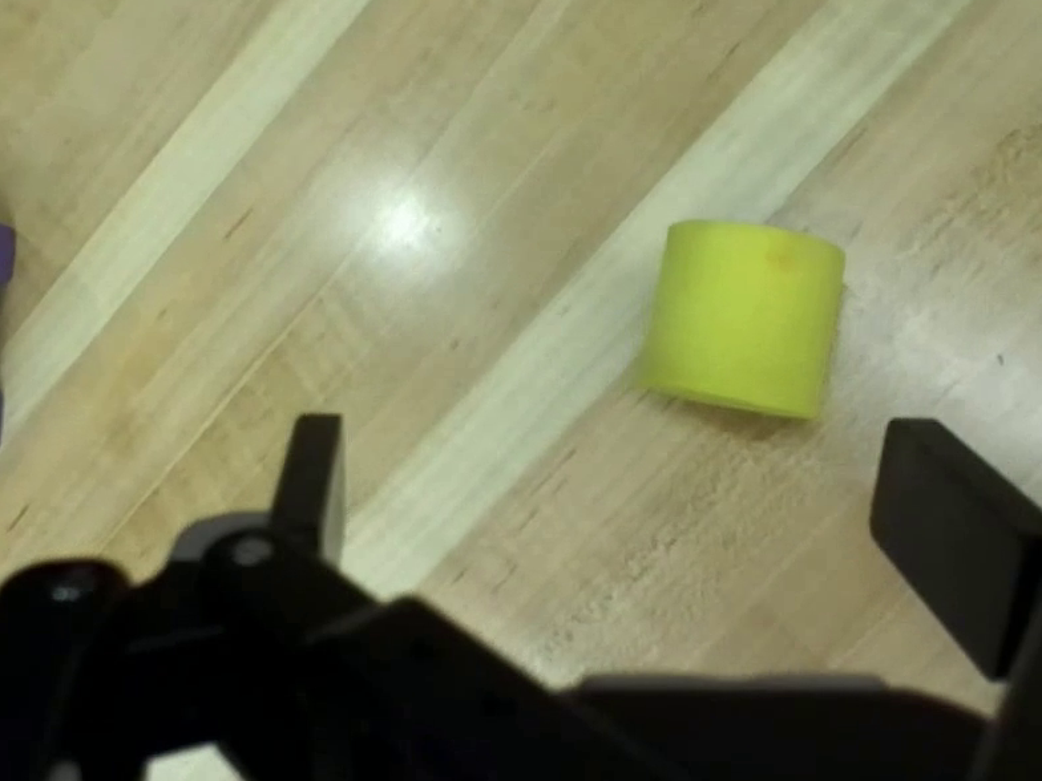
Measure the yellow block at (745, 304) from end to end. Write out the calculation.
True size ~ 3.7 cm
Edges: (726, 405), (760, 226)
Size in the image = sqrt((760 - 726)**2 + (405 - 226)**2) = 182 px
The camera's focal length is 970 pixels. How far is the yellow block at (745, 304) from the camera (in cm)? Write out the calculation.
Distance from the camera = focal length * true size / size in the image = 970 * 3.7 / 182 = 19.7 cm
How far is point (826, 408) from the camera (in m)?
0.22
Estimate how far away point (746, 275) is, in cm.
19.8
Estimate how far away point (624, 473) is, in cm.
23.8
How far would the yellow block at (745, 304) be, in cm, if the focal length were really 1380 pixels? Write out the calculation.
Distance from the camera = focal length * true size / size in the image = 1380 * 3.7 / 182 = 28.1 cm
